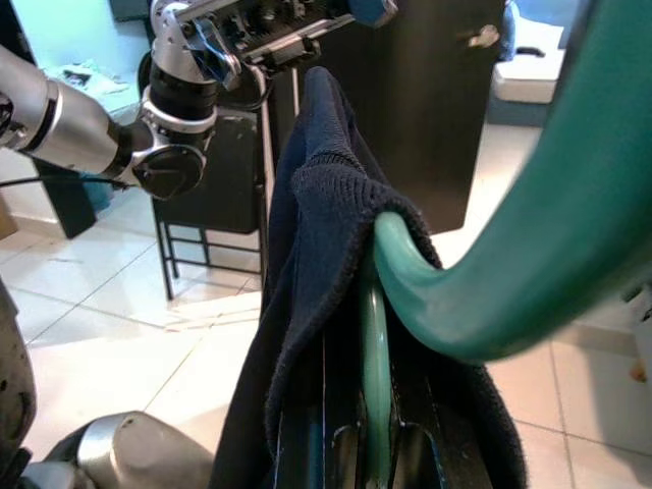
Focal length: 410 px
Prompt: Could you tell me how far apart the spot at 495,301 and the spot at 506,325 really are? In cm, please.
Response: Looks like 0.4 centimetres.

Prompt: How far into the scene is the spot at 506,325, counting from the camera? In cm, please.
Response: About 5.7 centimetres from the camera.

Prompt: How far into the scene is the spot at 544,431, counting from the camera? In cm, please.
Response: 102.0 centimetres, roughly.

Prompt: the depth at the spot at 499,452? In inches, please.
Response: 2.8 inches from the camera.

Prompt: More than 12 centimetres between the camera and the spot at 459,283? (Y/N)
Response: N

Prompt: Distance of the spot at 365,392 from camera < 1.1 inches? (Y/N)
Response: N

